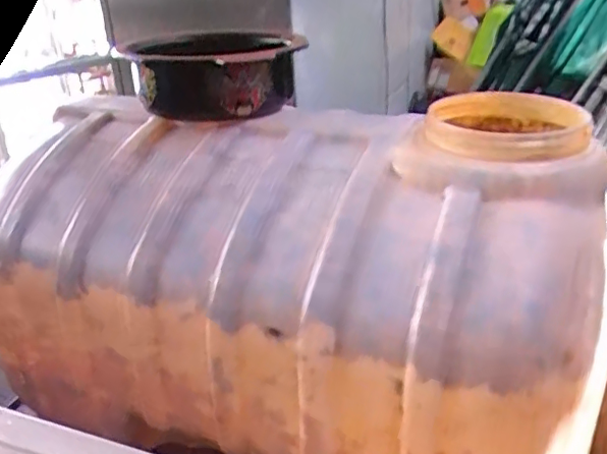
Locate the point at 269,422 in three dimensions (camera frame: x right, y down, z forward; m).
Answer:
(-0.052, 0.298, 0.871)

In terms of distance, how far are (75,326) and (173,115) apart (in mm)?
406

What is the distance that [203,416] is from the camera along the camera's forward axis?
3.020 feet

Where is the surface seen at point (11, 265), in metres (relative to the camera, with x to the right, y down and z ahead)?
(-0.510, 0.067, 1.003)

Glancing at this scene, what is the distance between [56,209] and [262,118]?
16.19 inches

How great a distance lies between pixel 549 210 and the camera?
77.7 centimetres

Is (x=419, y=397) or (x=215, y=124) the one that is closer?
(x=419, y=397)

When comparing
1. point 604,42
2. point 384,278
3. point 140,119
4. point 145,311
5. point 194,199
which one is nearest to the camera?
point 384,278

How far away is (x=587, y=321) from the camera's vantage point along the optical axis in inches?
28.17

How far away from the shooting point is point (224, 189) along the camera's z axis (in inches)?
37.54

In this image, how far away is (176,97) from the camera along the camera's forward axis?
1025 millimetres

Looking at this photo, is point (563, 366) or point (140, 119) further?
point (140, 119)

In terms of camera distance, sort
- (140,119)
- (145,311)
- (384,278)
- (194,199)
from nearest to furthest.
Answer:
(384,278) → (145,311) → (194,199) → (140,119)

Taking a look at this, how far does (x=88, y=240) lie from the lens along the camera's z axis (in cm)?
98.3

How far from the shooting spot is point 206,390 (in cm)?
89.6

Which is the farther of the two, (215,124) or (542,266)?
(215,124)

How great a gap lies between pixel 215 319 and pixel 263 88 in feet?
1.46

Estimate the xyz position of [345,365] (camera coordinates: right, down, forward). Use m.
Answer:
(0.057, 0.187, 0.771)

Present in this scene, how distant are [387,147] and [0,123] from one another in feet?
7.06

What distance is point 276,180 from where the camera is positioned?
888mm

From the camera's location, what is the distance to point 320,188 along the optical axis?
0.91 meters

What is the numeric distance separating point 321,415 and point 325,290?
0.19 meters

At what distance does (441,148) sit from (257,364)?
1.476ft
